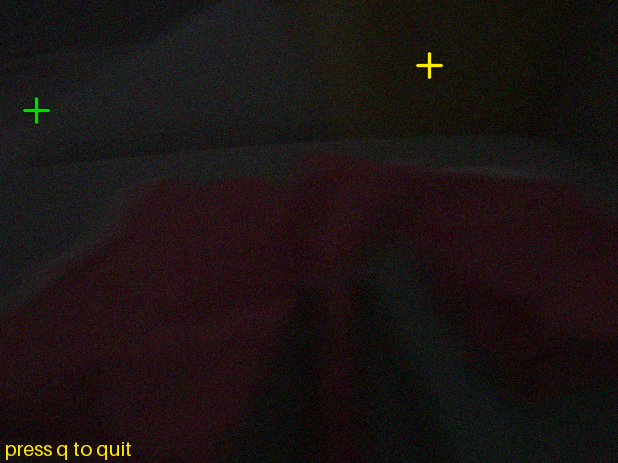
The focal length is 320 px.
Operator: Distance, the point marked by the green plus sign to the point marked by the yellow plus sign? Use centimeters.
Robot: 219.8 cm
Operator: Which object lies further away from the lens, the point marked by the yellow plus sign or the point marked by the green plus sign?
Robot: the point marked by the green plus sign
